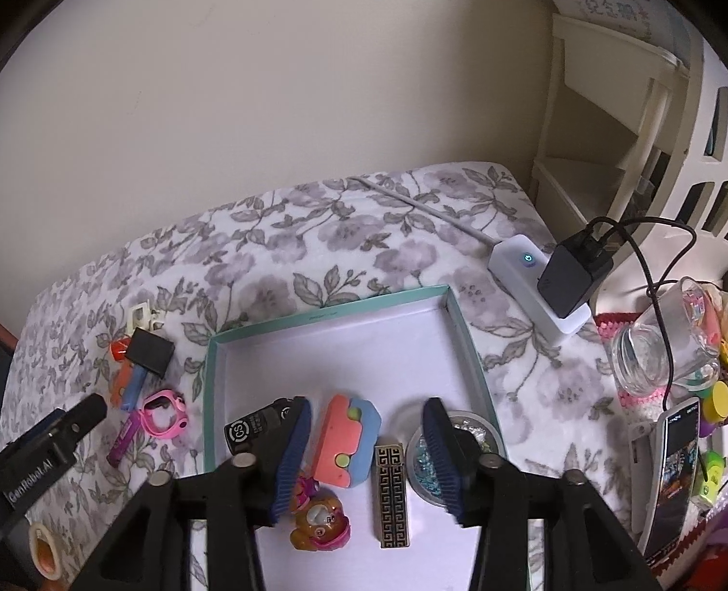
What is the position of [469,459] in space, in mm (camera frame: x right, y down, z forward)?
(30, 45, 70)

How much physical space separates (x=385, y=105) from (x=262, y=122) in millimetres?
175

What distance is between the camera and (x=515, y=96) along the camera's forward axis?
0.337 m

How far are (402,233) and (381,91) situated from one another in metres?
0.217

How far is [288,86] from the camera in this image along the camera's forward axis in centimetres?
32.5

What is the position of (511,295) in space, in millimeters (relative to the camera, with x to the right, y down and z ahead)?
(147, -3, 271)

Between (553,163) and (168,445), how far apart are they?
0.666 meters

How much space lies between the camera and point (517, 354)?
235 mm

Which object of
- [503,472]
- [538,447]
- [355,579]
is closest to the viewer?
[503,472]

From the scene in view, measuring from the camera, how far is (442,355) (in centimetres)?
24.4

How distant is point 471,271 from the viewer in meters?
0.293

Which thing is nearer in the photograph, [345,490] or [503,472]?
[503,472]

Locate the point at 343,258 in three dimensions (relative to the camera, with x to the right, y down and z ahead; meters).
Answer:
(-0.022, -0.041, 0.325)

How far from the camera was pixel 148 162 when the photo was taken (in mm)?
360

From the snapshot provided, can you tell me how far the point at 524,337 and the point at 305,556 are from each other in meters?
0.266

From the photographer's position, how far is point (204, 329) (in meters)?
0.298

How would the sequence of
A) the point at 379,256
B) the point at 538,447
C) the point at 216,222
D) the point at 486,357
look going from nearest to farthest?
1. the point at 538,447
2. the point at 486,357
3. the point at 379,256
4. the point at 216,222

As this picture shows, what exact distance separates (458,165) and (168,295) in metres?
0.452

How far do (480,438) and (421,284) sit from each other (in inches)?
6.31

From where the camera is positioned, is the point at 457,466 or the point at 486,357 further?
the point at 486,357

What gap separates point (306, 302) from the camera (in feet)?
0.978

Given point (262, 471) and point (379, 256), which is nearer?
point (262, 471)

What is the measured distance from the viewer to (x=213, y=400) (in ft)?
0.750
